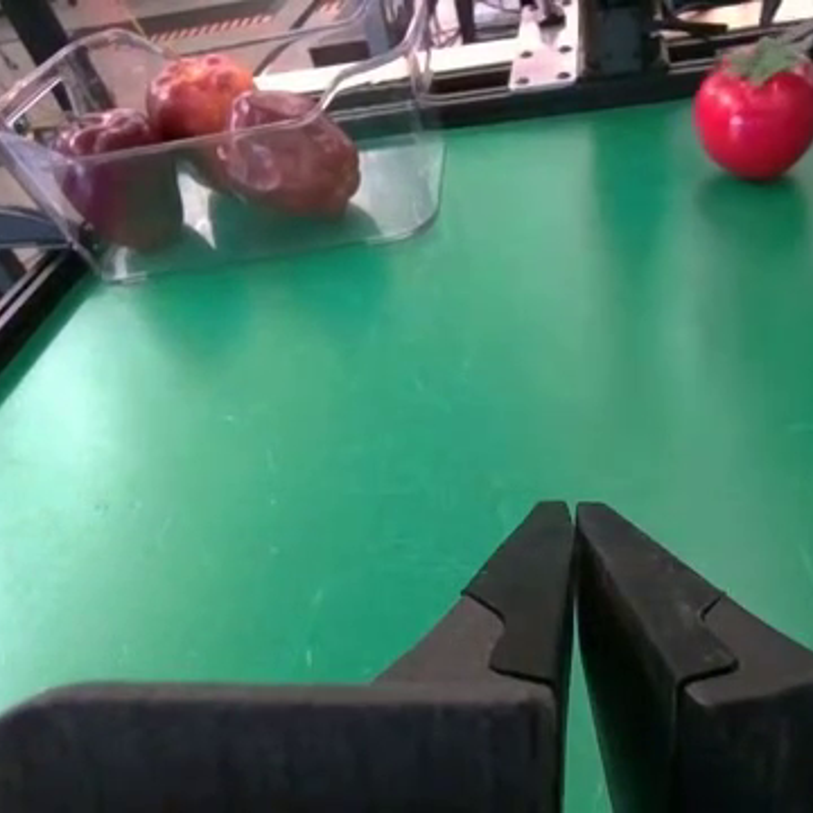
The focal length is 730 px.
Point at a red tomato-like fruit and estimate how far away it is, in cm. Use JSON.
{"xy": [759, 98], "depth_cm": 38.7}
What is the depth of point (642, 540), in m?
0.091
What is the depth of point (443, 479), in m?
0.303
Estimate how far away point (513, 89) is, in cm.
53.3
